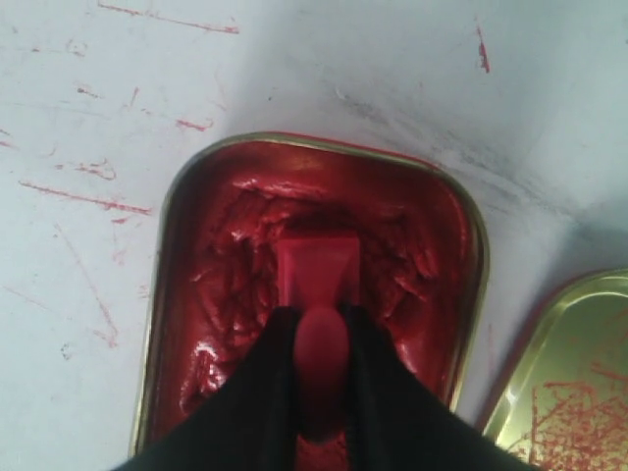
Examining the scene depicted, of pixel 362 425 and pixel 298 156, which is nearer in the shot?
pixel 362 425

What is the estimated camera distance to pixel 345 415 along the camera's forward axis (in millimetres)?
98

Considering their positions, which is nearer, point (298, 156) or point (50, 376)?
point (298, 156)

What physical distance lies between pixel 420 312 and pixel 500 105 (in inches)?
2.42

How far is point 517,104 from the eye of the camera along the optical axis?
0.135m

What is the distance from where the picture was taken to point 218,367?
0.137m

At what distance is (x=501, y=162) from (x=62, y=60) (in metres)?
0.127

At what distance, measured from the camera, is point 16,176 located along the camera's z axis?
144mm

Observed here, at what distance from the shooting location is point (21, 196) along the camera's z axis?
145mm

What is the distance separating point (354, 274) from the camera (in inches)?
4.37

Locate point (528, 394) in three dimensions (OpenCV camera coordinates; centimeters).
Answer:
(6.5, 5.5, 14.8)

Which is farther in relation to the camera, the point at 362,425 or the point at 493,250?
the point at 493,250

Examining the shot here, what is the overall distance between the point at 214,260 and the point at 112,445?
0.253ft

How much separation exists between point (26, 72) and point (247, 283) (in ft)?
0.285

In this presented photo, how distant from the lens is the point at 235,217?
131mm

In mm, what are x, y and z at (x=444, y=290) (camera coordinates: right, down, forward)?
(36, 21, 131)

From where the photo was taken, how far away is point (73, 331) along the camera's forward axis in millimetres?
151
